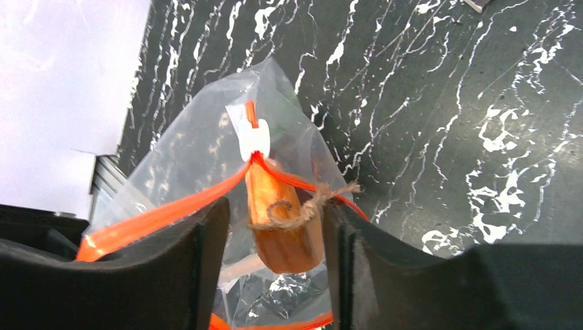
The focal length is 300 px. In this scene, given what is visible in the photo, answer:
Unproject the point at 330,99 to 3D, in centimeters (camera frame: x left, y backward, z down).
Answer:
(-4.6, -35.7, -8.2)

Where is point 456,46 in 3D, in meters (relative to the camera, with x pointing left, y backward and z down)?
(-0.159, -0.285, -0.117)

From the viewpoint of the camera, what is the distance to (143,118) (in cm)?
55.2

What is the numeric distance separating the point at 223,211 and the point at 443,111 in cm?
25.1

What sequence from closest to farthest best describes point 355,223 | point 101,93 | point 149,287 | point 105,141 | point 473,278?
point 473,278 → point 149,287 → point 355,223 → point 101,93 → point 105,141

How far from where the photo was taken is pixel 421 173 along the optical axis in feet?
1.01

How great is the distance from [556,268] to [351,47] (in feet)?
1.12

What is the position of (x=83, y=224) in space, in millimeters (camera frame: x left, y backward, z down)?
(124, -175, 33)

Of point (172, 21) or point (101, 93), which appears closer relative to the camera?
point (172, 21)

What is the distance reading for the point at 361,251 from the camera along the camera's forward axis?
3.21 inches

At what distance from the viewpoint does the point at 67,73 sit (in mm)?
513

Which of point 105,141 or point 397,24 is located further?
point 105,141

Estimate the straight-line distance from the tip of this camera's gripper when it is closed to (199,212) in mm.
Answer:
42

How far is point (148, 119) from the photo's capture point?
546 mm

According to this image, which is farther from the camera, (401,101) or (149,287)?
(401,101)

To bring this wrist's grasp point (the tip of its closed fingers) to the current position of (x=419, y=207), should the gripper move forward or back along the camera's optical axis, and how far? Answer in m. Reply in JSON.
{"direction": "forward", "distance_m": 0.163}

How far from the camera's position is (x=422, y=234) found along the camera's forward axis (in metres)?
0.31

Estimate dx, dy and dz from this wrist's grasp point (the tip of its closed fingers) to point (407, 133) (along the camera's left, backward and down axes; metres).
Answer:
(-0.130, -0.164, -0.054)

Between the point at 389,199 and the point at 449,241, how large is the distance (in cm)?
7.1

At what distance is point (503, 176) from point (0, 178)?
743 millimetres

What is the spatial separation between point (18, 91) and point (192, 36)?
0.970 feet

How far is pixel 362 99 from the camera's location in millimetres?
336

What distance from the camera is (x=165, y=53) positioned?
20.06 inches

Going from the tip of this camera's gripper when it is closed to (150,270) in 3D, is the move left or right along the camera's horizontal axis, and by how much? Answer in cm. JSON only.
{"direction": "left", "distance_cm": 2.3}

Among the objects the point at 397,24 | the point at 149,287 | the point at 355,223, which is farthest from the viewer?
the point at 397,24

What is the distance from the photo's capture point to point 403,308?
57 mm
